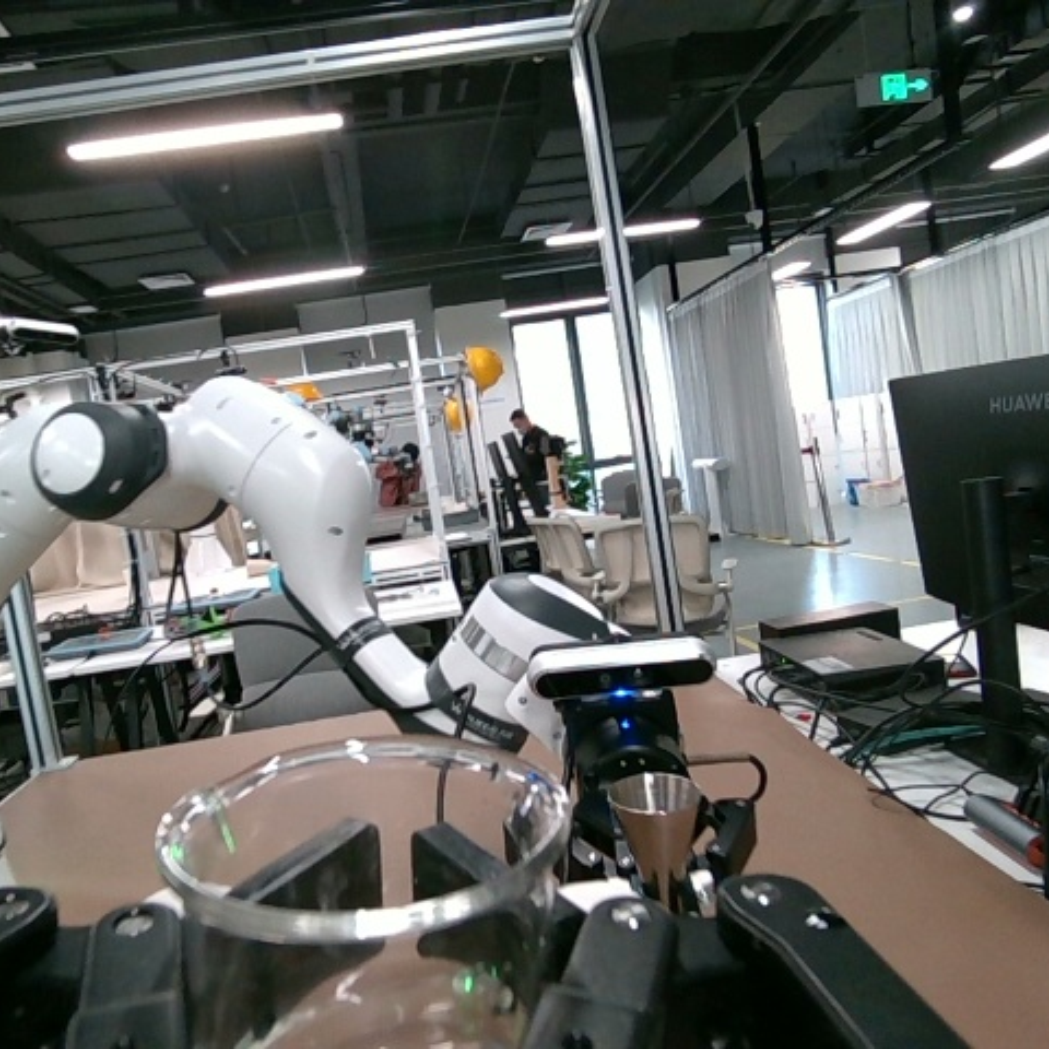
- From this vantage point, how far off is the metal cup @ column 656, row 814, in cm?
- Approximately 46.0 centimeters.
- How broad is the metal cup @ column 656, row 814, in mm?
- Approximately 41 millimeters.
